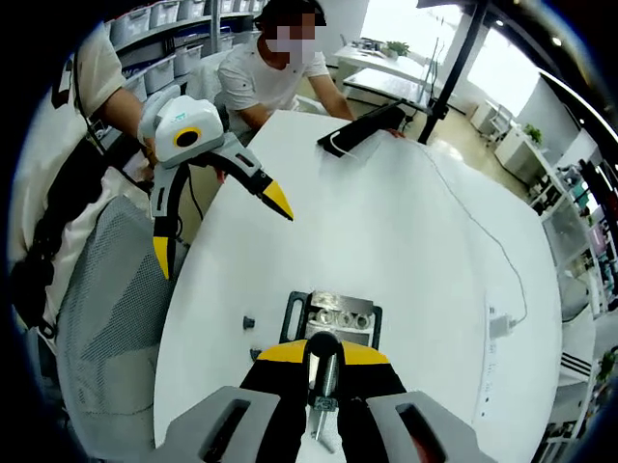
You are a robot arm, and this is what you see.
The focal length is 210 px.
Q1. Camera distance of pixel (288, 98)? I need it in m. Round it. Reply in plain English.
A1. From the lens, pixel (288, 98) is about 0.66 meters away.

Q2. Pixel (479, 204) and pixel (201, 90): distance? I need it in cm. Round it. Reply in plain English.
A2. A straight line from pixel (479, 204) to pixel (201, 90) would be 119 centimeters long.

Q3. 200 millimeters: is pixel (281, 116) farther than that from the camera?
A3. Yep.

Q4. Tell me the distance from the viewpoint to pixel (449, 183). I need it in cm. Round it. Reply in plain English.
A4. Pixel (449, 183) lies at roughly 46 centimeters from the camera.

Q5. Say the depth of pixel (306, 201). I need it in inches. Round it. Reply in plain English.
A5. Pixel (306, 201) has a depth from the camera of 14 inches.

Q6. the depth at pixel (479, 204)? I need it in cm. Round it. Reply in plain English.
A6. Pixel (479, 204) appears at a camera distance of 45 centimeters.

